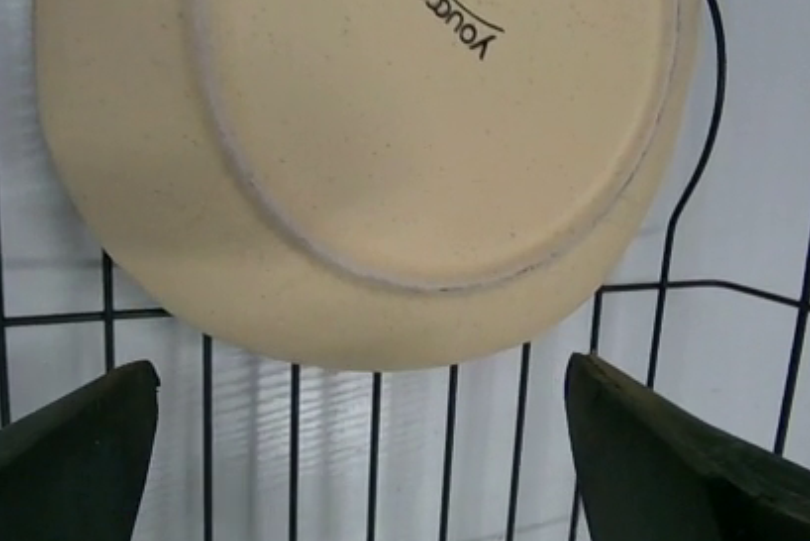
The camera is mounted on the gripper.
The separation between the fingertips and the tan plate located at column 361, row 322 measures 57 mm.
